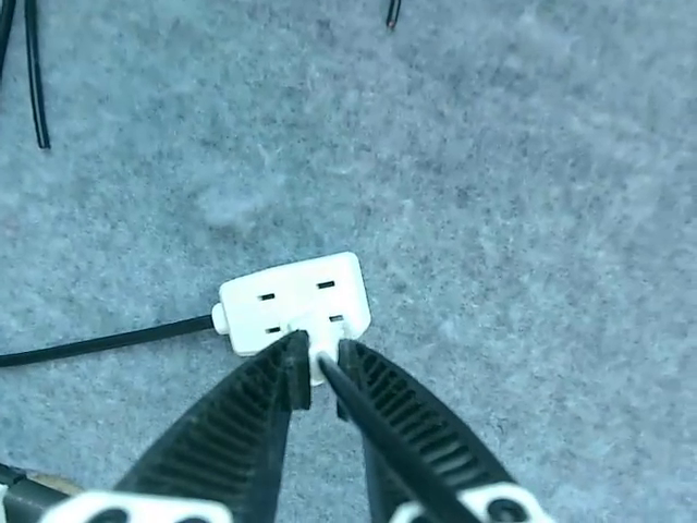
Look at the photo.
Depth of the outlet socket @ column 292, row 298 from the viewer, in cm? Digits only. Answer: 16.8
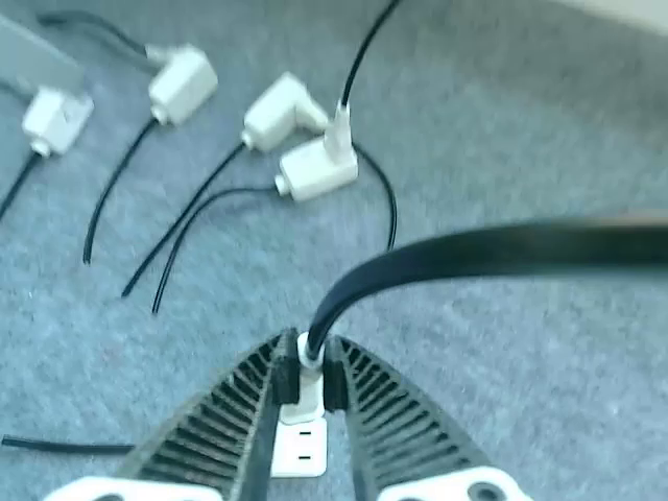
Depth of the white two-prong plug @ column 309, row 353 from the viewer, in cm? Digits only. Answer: 11.9
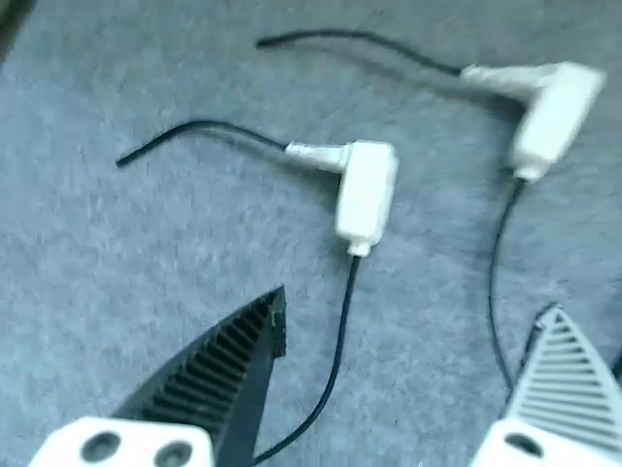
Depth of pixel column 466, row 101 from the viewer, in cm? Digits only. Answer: 24.3
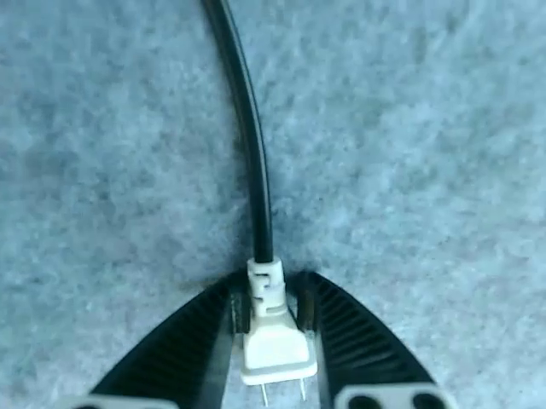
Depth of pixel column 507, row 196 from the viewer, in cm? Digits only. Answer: 11.7
